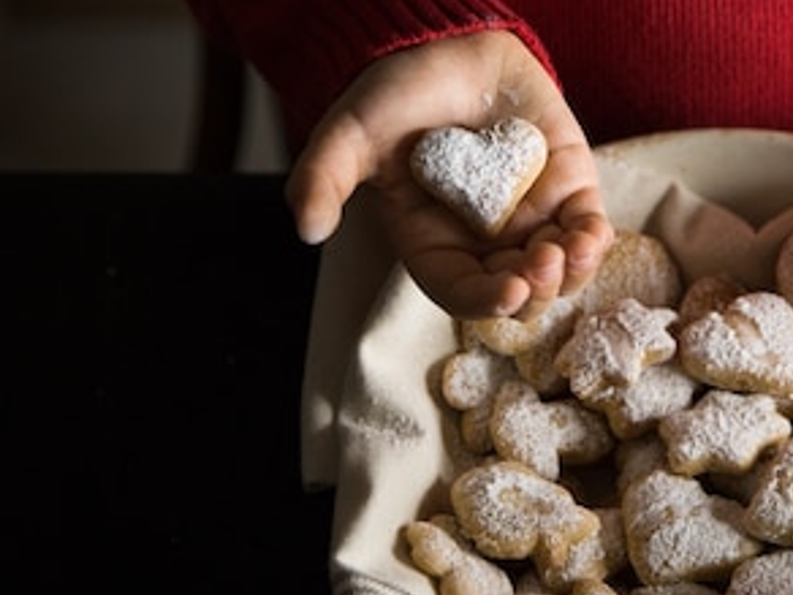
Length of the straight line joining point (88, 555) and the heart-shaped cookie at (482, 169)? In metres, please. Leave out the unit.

0.190

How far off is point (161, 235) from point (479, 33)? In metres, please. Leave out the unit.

0.158

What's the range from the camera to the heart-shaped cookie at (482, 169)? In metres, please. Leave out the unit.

0.797

